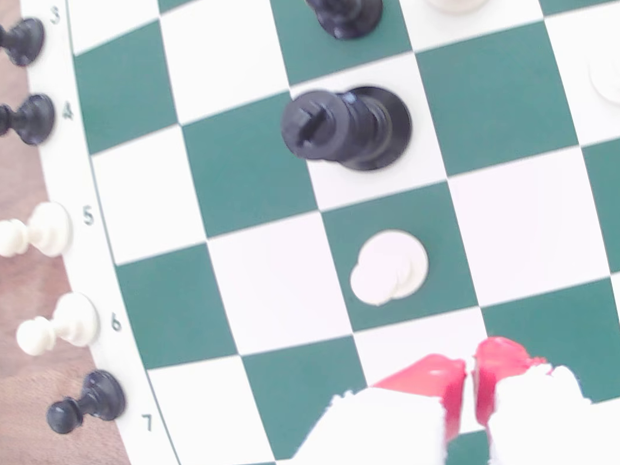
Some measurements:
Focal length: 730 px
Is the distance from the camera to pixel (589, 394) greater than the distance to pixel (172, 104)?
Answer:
No
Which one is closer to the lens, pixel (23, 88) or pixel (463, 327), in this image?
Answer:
Pixel (463, 327)
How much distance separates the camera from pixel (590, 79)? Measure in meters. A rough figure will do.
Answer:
About 0.18 m
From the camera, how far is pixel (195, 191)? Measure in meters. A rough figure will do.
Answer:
About 0.22 m
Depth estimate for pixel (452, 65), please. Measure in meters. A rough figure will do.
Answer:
About 0.19 m
